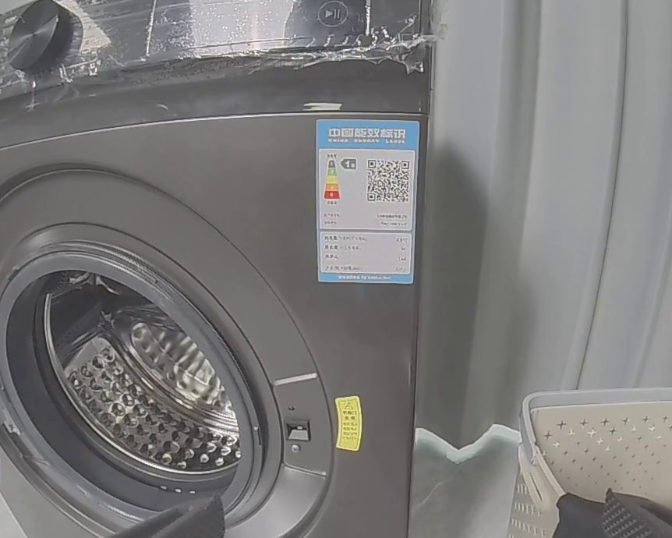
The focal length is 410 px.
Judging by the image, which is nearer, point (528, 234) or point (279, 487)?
point (279, 487)

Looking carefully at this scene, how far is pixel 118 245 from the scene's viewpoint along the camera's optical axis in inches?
12.87

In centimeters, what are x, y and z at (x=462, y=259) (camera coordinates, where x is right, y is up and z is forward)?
(26.2, 2.2, 81.5)

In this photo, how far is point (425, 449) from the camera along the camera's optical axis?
95.3cm

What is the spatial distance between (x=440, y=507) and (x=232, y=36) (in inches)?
34.96

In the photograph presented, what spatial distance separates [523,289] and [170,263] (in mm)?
794

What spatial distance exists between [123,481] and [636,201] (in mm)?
1073

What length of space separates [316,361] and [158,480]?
33.6 cm

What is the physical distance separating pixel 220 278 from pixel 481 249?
1.976ft

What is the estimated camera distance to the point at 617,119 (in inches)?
26.34

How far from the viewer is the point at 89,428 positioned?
0.484 meters

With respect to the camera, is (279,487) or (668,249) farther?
(668,249)

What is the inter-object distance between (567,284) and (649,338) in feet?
0.842

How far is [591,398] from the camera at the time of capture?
549mm

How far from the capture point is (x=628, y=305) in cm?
79.0

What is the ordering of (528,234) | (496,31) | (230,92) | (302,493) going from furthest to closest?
(528,234), (496,31), (302,493), (230,92)

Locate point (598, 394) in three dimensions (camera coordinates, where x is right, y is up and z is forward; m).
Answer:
(0.420, -0.203, 0.547)

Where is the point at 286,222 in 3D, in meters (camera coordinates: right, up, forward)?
(-0.035, 0.032, 0.285)

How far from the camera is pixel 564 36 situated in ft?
2.288

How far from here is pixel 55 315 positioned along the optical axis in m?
0.488

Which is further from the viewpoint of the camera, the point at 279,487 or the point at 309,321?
the point at 279,487

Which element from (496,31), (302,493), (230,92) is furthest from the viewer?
(496,31)

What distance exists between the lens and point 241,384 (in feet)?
1.089
